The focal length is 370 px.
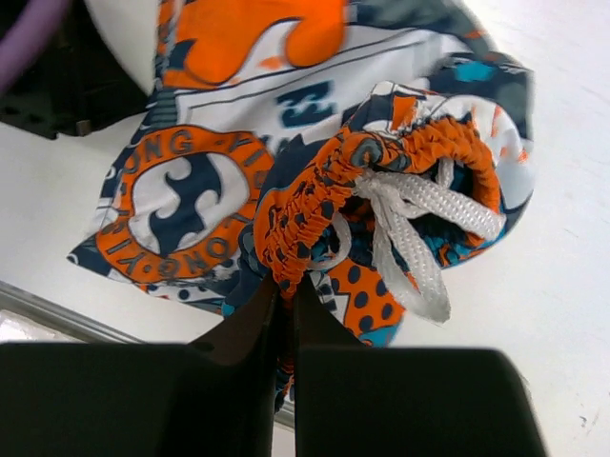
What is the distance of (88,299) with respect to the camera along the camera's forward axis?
36.1cm

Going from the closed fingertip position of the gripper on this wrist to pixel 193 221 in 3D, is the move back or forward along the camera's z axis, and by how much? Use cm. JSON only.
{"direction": "forward", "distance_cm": 15.3}

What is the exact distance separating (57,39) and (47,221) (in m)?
0.177

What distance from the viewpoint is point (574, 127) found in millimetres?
282

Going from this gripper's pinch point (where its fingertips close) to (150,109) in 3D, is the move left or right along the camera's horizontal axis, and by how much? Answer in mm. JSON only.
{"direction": "left", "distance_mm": 109}

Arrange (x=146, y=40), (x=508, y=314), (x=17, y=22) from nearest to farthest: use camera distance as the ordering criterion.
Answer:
1. (x=17, y=22)
2. (x=146, y=40)
3. (x=508, y=314)

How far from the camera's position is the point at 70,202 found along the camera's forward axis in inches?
12.63

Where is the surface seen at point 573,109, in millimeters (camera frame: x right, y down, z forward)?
(202, -91, 277)

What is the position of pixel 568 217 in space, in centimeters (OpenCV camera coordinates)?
(22.2, -1.3, 31.1)

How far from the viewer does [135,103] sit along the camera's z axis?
0.923 ft

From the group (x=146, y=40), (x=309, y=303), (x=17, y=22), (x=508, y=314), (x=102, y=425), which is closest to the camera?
(x=102, y=425)

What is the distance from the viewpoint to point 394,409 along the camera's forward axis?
0.030 metres

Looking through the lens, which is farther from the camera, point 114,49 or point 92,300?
point 92,300

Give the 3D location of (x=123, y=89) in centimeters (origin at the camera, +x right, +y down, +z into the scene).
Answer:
(-13.2, -10.5, 27.3)

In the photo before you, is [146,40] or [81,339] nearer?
[146,40]

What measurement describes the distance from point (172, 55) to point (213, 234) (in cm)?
13.5

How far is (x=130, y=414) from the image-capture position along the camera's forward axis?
3.0cm

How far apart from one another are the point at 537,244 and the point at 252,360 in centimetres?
33.5

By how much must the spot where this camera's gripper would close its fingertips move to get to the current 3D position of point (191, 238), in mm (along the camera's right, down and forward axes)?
(-84, -12, 153)

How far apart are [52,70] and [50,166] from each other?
120 mm

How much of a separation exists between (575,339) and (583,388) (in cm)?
6.4

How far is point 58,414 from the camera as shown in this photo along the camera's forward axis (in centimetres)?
3.0

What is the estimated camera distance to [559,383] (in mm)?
376

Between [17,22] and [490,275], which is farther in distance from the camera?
[490,275]

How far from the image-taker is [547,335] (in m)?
0.356

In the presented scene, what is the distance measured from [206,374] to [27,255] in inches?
15.29

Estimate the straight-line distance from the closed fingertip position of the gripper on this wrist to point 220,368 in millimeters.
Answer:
108
